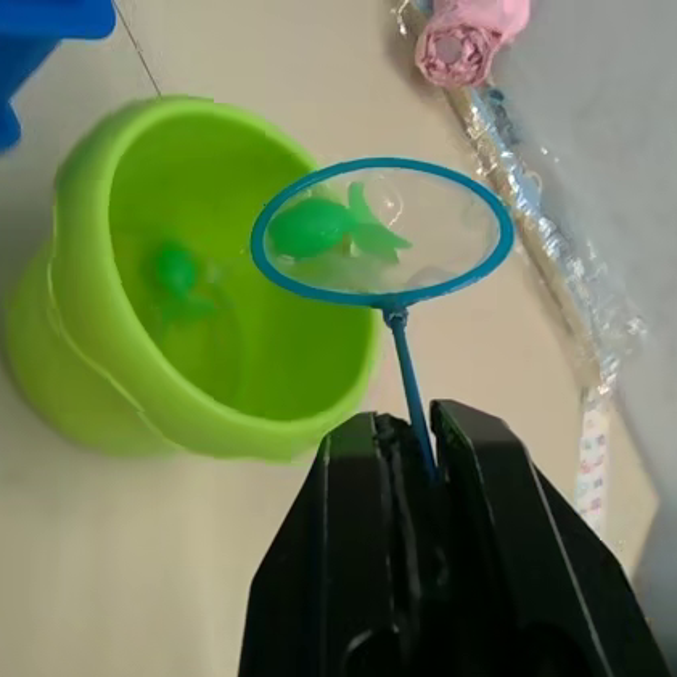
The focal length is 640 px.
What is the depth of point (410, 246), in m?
0.190
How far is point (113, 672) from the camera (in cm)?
24.0
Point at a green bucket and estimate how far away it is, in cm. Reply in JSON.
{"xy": [248, 381], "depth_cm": 26.4}
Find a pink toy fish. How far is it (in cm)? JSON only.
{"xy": [467, 31], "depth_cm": 48.0}
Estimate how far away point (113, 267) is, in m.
0.176
